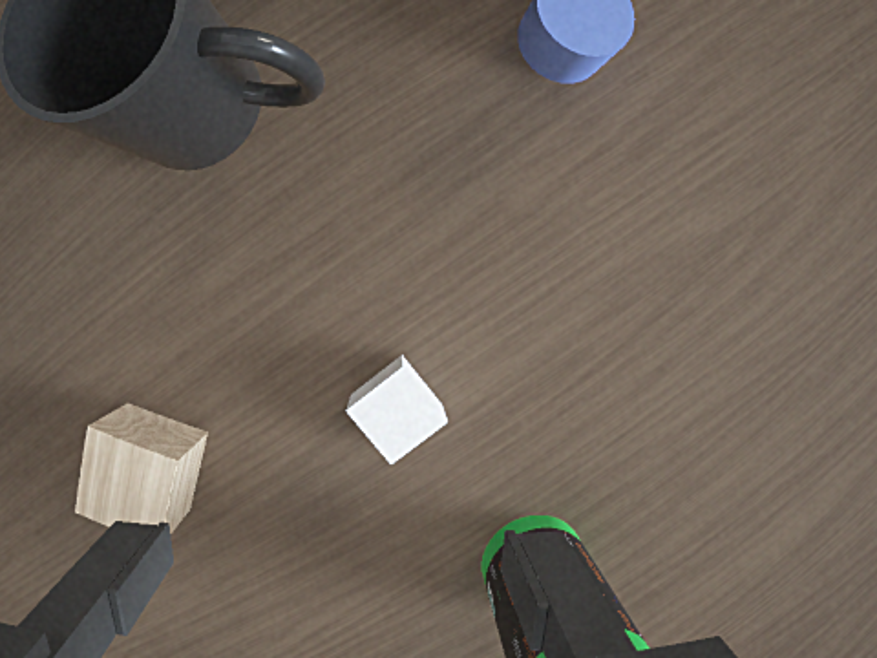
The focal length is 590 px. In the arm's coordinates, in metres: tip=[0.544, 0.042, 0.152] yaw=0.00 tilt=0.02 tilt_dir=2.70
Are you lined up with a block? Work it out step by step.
Block: pixel (397, 410)
Spot straight below the gripper: (362, 405)
Offset right in the image ~ 0.015 m
Offset up in the image ~ -0.002 m
Image right, in the arm's axes = (cos(yaw), sin(yaw)) = (cos(0.00), sin(0.00)) = (1.000, 0.000)
Image up, in the arm's axes = (-sin(yaw), cos(yaw)) = (0.000, 1.000)
Move = offset right * image right + offset up * image up = 0.015 * (1.000, 0.000) + (-0.002) * (0.000, 1.000) = (0.015, -0.002) m
Target = tip + move = (0.544, 0.042) + (0.015, -0.002) = (0.559, 0.040) m
Length of the move = sqrt(0.015**2 + (-0.002)**2) = 0.015 m
Lined up (within 0.02 m)? 0.015 < 0.02, so yes
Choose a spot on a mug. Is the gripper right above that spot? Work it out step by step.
Mug: pixel (170, 97)
Spot straight below the gripper: (362, 405)
Offset right in the image ~ -0.059 m
Offset up in the image ~ 0.112 m
Image right, in the arm's axes = (cos(yaw), sin(yaw)) = (cos(0.00), sin(0.00)) = (1.000, 0.000)
Image up, in the arm's axes = (-sin(yaw), cos(yaw)) = (0.000, 1.000)
Move = offset right * image right + offset up * image up = -0.059 * (1.000, 0.000) + 0.112 * (0.000, 1.000) = (-0.059, 0.112) m
Target = tip + move = (0.544, 0.042) + (-0.059, 0.112) = (0.485, 0.154) m
Length of the move = sqrt((-0.059)**2 + 0.112**2) = 0.127 m
Lined up (within 0.02 m)? 0.127 >= 0.02, so no
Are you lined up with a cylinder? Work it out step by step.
Cylinder: pixel (574, 35)
Spot straight below the gripper: (362, 405)
Offset right in the image ~ 0.086 m
Offset up in the image ~ 0.154 m
Image right, in the arm's axes = (cos(yaw), sin(yaw)) = (cos(0.00), sin(0.00)) = (1.000, 0.000)
Image up, in the arm's axes = (-sin(yaw), cos(yaw)) = (0.000, 1.000)
Move = offset right * image right + offset up * image up = 0.086 * (1.000, 0.000) + 0.154 * (0.000, 1.000) = (0.086, 0.154) m
Target = tip + move = (0.544, 0.042) + (0.086, 0.154) = (0.630, 0.196) m
Length of the move = sqrt(0.086**2 + 0.154**2) = 0.176 m
Lined up (within 0.02 m)? 0.176 >= 0.02, so no
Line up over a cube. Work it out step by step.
Cube: pixel (139, 468)
Spot straight below the gripper: (362, 405)
Offset right in the image ~ -0.094 m
Offset up in the image ~ -0.028 m
Image right, in the arm's axes = (cos(yaw), sin(yaw)) = (cos(0.00), sin(0.00)) = (1.000, 0.000)
Image up, in the arm's axes = (-sin(yaw), cos(yaw)) = (0.000, 1.000)
Move = offset right * image right + offset up * image up = -0.094 * (1.000, 0.000) + (-0.028) * (0.000, 1.000) = (-0.094, -0.028) m
Target = tip + move = (0.544, 0.042) + (-0.094, -0.028) = (0.450, 0.014) m
Length of the move = sqrt((-0.094)**2 + (-0.028)**2) = 0.098 m
Lined up before the move (within 0.02 m)? 0.098 >= 0.02, so no
